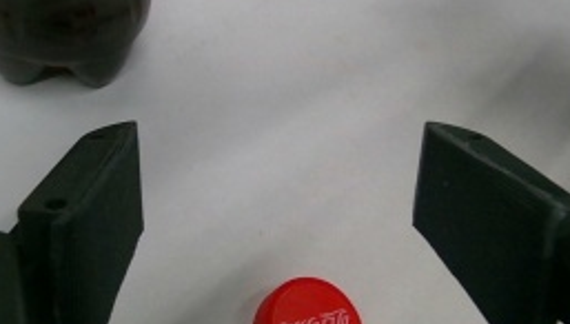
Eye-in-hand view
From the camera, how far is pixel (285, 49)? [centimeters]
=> 21.2 centimeters
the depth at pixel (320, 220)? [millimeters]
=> 172 millimeters
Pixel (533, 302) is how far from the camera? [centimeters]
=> 7.7 centimeters
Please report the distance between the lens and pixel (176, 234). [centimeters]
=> 15.1 centimeters
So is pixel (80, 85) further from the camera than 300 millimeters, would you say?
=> No
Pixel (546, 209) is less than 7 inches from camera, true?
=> Yes
